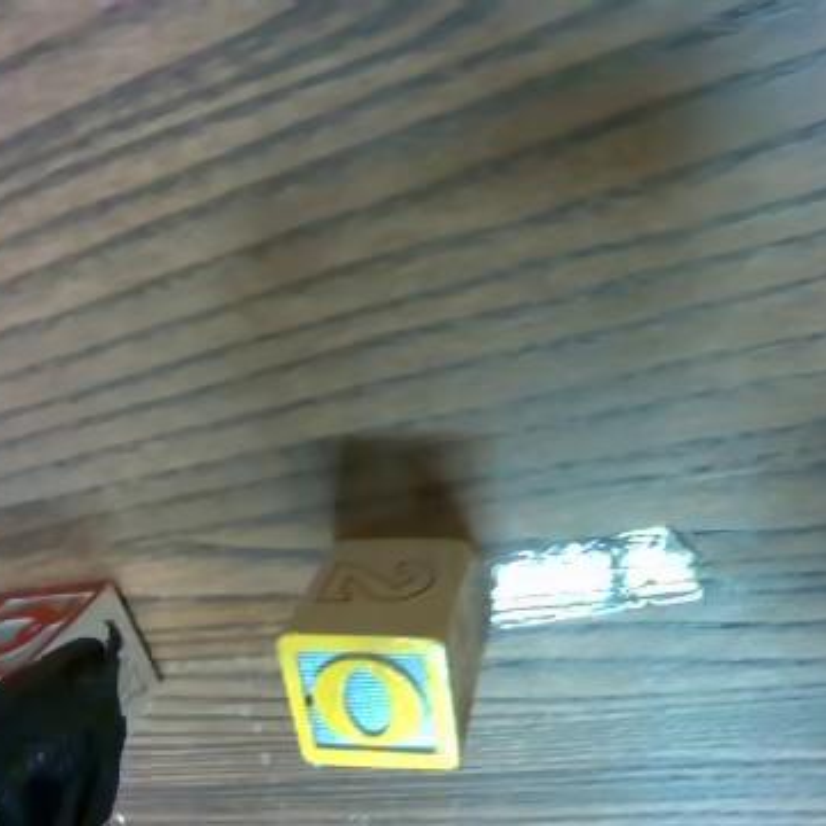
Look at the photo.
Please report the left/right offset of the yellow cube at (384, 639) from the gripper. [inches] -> left by 0.8 inches
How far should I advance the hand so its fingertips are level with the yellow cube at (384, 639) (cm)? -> ~2.6 centimetres
